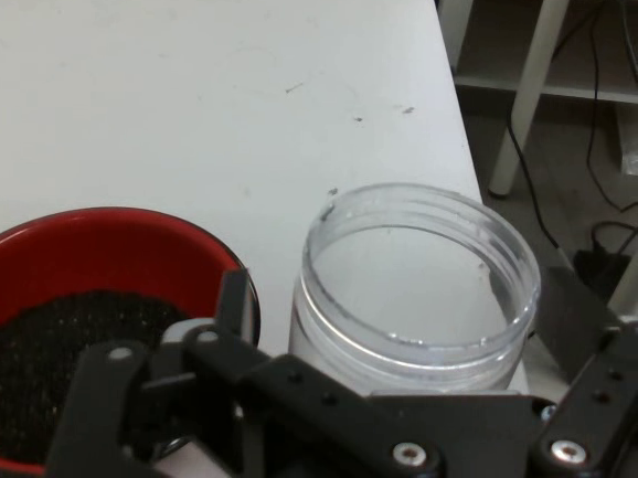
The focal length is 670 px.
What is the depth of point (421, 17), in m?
0.70
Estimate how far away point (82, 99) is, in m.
0.55
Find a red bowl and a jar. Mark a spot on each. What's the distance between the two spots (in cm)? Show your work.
Red bowl: at (146, 252), depth: about 36.0 cm
Jar: at (418, 285), depth: about 19.9 cm
Offset in the image plane: about 11.5 cm
Depth offset = 36.0 - 19.9 = 16.1 cm
Distance = sqrt(offset in the image plane^2 + depth offset^2) = sqrt(11.5^2 + 16.1^2) = 19.8 cm
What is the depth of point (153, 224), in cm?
35.3
